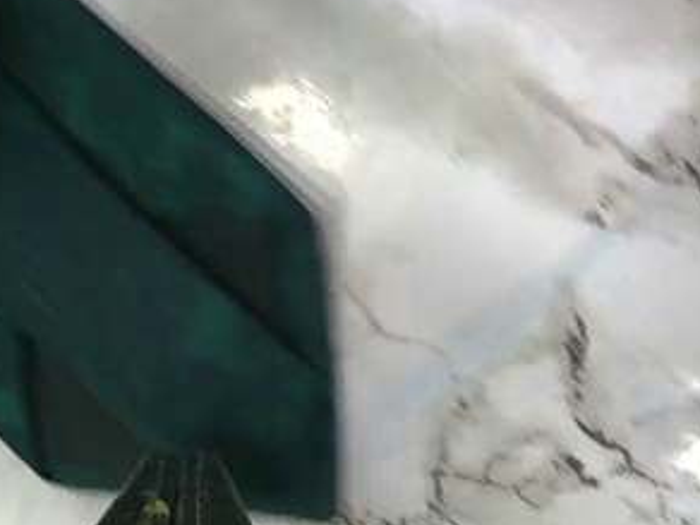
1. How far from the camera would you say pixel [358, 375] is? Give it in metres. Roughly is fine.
It's roughly 0.16 m from the lens.
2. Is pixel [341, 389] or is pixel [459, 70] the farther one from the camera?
Pixel [341, 389] is more distant.
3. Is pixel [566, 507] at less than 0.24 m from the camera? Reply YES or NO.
YES
